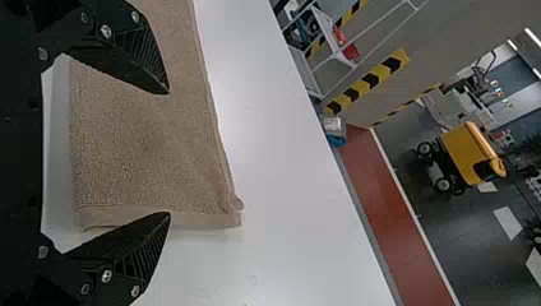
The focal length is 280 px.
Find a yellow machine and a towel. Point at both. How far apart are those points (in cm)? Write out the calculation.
Yellow machine: at (465, 165), depth: about 334.4 cm
Towel: at (151, 167), depth: about 27.9 cm
Gap across the image: about 244.7 cm
Depth gap = 334.4 - 27.9 = 306.5 cm
Total distance = sqrt(gap across the image^2 + depth gap^2) = sqrt(244.7^2 + 306.5^2) = 392.2 cm
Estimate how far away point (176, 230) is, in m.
0.269
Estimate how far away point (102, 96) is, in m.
0.285
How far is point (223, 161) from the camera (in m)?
0.347
